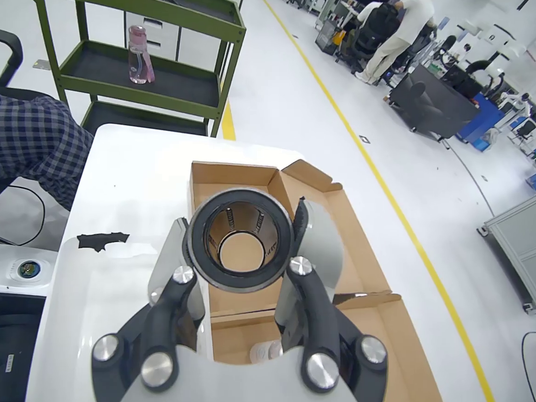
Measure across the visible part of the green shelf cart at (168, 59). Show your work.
True span ≈ 66.1 cm
Opposite edges: (48, 56), (236, 61)
Apparent span = √((236 - 48)² + (61 - 56)²) = 188 px
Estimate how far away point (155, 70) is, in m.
1.031
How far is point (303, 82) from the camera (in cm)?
239.9
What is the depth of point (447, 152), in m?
2.670
